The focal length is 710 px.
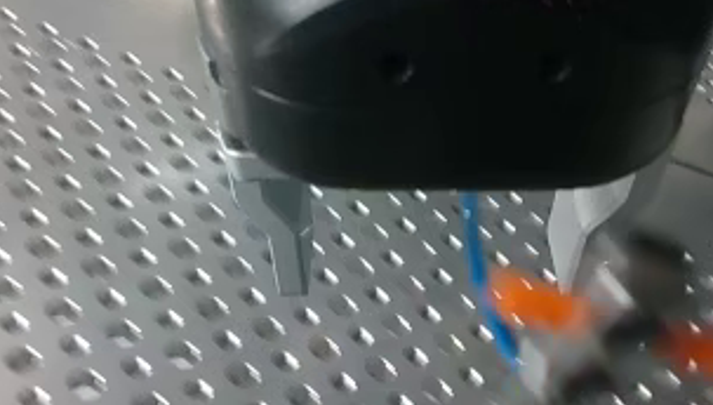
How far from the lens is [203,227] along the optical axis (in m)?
0.262

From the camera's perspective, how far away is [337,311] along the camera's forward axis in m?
0.249

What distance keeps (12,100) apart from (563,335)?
23.1 centimetres

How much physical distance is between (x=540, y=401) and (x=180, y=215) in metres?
0.143

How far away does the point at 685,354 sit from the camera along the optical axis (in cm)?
26.4

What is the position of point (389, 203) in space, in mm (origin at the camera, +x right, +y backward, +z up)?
(13, -291, 0)

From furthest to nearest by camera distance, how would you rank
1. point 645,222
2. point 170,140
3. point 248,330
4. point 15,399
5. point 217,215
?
point 645,222 → point 170,140 → point 217,215 → point 248,330 → point 15,399

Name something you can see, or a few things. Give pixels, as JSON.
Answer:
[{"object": "blue cable", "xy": [481, 281]}, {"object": "blurred orange-tabbed fork clip", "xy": [551, 297]}]

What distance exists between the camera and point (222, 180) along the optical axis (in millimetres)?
282

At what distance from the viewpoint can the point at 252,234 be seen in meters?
0.266

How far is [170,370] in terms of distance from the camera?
0.218 m

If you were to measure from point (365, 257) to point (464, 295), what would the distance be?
1.56 inches

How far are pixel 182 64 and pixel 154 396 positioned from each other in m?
0.168

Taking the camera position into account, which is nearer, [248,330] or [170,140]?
[248,330]

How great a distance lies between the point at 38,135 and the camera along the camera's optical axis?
279 mm

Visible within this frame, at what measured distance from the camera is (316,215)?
10.93 inches

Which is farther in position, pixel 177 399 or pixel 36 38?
pixel 36 38

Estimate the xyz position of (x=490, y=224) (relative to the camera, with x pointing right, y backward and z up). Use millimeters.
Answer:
(56, -294, -9)
